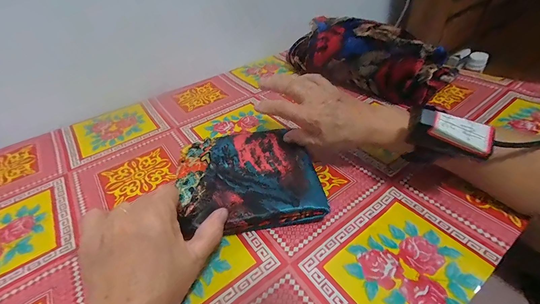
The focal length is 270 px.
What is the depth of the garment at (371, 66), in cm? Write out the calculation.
Opposite edges: (302, 36), (448, 83)
Physical size ≈ 29.4 cm
Apparent size = √((448 − 302)² + (83 − 36)²) = 153 px
Distance from the camera = focal length × physical size ÷ apparent size = 270 × 29.4 ÷ 153 = 51.9 cm
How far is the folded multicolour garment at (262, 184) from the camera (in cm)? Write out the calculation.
Opposite edges: (177, 216), (325, 193)
Physical size ≈ 17.9 cm
Apparent size = √((325 − 177)² + (216 − 193)²) = 150 px
Distance from the camera = focal length × physical size ÷ apparent size = 270 × 17.9 ÷ 150 = 32.2 cm
